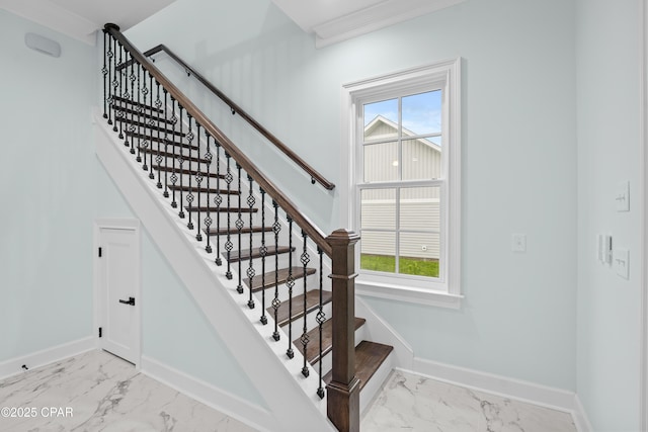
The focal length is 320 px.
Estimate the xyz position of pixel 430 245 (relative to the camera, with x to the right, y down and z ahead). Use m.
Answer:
(0.84, 0.23, 2.51)

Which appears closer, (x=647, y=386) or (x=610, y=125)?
(x=647, y=386)

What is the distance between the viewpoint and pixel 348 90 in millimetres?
2695

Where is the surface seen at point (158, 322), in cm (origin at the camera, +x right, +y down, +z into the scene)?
(-125, 80, 240)

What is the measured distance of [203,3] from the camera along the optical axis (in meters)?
3.68

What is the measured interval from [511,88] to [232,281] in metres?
2.23

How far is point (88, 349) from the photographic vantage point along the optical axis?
9.71ft

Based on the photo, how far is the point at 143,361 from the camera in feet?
8.26

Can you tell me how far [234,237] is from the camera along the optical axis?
255 cm

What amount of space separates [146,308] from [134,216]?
74 centimetres

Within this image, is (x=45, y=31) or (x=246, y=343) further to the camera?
(x=45, y=31)

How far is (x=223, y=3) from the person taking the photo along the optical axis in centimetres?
350

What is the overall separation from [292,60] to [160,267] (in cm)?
217

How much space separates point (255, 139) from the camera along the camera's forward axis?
10.8ft

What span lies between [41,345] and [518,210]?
3.92m

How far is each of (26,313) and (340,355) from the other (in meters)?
2.76

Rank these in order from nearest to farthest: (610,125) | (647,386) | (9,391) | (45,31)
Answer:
(647,386)
(610,125)
(9,391)
(45,31)

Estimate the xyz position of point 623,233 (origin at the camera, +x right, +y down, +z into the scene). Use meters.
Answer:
(1.20, 0.07, 1.27)

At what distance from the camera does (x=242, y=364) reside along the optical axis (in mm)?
1913

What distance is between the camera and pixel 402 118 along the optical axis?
261cm

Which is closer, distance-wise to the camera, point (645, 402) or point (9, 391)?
point (645, 402)

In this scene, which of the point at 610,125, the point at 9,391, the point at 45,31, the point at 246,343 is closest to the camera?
the point at 610,125

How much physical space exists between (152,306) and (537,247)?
9.07 ft
